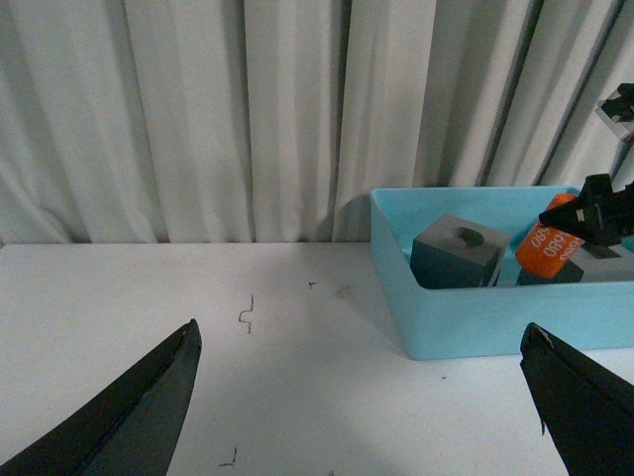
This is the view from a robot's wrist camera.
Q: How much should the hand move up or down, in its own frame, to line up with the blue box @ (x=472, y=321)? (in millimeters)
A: The up/down offset of the blue box @ (x=472, y=321) from the tool axis, in the gripper's frame, is 194mm down.
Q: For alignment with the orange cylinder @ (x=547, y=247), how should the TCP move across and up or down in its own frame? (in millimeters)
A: The in-plane displacement from the gripper axis to the orange cylinder @ (x=547, y=247) amounts to 233mm to the right and 139mm down.
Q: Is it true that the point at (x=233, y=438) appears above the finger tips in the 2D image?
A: No.
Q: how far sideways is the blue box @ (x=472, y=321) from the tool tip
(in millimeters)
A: 146mm to the right to line up with the blue box @ (x=472, y=321).
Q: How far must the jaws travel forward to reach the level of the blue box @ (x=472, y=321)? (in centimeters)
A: Close to 22.4cm.
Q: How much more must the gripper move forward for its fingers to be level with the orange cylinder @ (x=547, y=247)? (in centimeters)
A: 27.7cm more.
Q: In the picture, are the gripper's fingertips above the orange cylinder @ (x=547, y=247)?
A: No.
